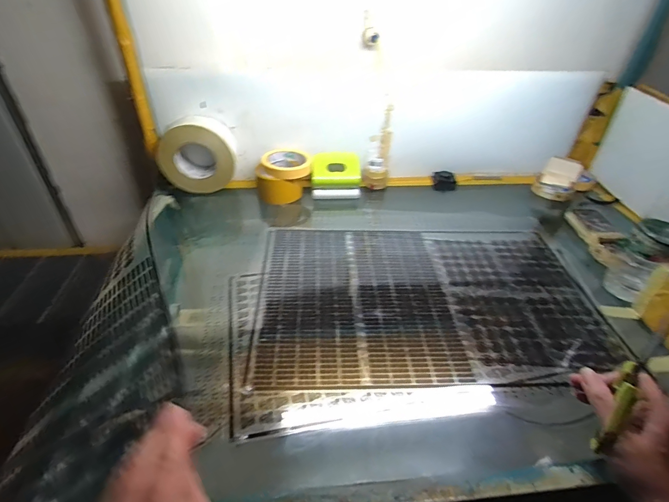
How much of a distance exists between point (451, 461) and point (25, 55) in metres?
1.014

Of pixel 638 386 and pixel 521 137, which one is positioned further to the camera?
pixel 521 137

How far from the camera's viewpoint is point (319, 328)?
503mm

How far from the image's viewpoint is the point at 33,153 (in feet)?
2.712

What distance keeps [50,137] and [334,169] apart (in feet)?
2.067

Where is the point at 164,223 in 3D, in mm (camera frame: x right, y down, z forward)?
(-395, -64, 859)

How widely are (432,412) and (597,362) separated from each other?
0.768 ft

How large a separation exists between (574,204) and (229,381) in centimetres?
86.0

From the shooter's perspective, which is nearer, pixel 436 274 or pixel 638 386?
pixel 638 386

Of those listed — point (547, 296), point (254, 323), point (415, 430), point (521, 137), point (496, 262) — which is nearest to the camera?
point (415, 430)

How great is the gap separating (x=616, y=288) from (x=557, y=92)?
48.1 centimetres

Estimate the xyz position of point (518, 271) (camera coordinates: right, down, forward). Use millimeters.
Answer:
(312, 35, 628)

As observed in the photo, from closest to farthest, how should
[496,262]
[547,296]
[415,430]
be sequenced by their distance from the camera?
1. [415,430]
2. [547,296]
3. [496,262]

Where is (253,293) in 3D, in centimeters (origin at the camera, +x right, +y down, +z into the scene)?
(-12.1, 6.4, 55.4)

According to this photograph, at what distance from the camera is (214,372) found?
0.447 metres

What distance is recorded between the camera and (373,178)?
2.698 ft

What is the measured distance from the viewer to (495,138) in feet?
3.543

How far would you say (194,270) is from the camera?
970 mm

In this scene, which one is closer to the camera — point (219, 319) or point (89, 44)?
point (219, 319)

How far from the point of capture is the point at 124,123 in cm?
75.1

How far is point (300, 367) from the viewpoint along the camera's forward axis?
45.7 centimetres

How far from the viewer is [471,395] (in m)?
0.448

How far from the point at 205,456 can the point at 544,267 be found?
589 mm
